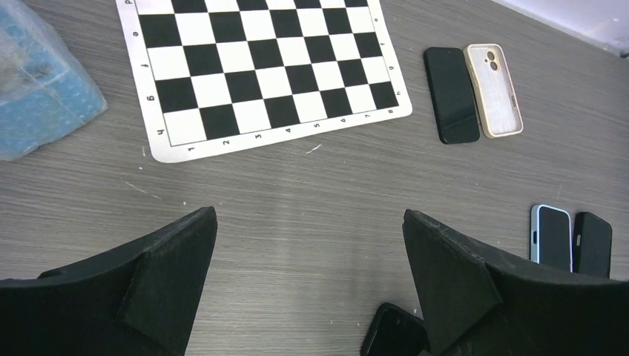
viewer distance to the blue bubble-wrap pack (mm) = 257
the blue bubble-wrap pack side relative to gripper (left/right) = left
